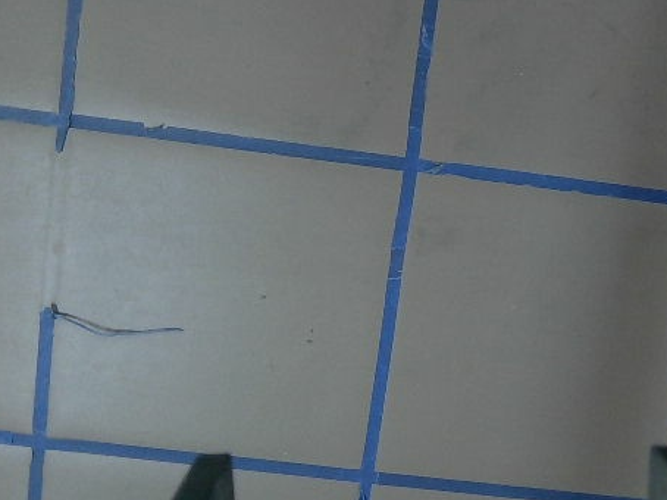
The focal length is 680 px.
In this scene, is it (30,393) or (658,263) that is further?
(30,393)

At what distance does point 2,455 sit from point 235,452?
0.174 metres

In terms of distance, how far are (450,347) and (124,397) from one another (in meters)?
0.246

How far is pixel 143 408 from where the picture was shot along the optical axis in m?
0.528

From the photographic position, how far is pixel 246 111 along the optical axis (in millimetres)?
488

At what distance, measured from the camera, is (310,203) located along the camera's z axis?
0.498m

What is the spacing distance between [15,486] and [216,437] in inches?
6.15

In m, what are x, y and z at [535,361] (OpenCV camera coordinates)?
(0.153, 0.084, 0.512)

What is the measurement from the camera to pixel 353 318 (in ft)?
1.677

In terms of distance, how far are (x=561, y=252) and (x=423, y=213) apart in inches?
4.22

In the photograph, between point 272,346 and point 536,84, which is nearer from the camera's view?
point 536,84

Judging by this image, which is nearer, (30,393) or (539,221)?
(539,221)

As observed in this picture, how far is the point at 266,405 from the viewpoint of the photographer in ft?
1.722

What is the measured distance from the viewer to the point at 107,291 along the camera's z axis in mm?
514

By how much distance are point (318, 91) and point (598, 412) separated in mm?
322

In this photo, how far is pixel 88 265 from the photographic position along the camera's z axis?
51.1 centimetres

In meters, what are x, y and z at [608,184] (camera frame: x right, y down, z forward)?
(0.202, -0.048, 0.488)

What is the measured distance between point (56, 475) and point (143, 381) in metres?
0.100

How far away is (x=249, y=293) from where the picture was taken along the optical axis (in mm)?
510

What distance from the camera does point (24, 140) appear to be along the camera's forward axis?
1.630 ft

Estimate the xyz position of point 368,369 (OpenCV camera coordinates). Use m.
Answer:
(0.026, 0.090, 0.517)
